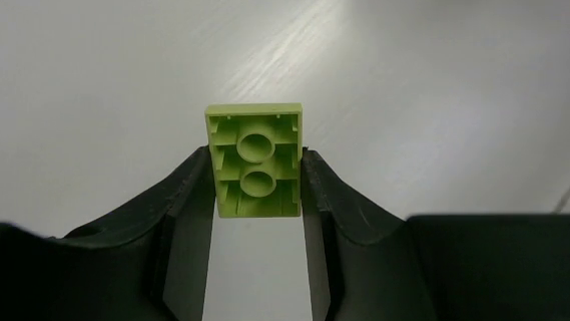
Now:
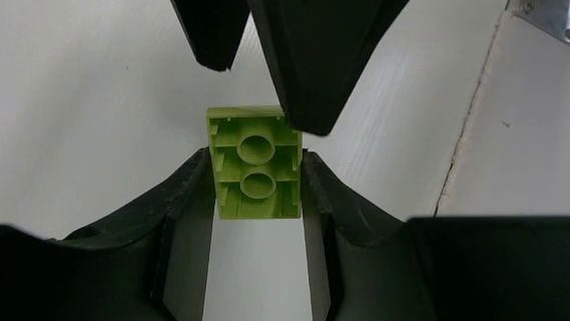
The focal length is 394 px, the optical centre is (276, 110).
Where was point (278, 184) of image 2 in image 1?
moved
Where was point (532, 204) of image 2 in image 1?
out of view
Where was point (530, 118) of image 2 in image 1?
out of view
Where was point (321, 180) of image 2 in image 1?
on the gripper
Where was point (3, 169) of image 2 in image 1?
[193, 21]
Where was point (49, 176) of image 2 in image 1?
[229, 41]
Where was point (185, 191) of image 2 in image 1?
on the gripper
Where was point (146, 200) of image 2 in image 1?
on the gripper
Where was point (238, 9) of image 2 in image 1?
moved
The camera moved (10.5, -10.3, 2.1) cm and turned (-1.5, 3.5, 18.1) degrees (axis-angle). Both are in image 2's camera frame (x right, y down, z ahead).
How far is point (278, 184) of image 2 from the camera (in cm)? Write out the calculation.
In image 1: it moved, so can't triangulate
Depth by eye ~ 14.8 cm
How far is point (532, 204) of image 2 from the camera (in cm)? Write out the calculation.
In image 1: out of view, so can't triangulate
Depth by eye ~ 39.6 cm
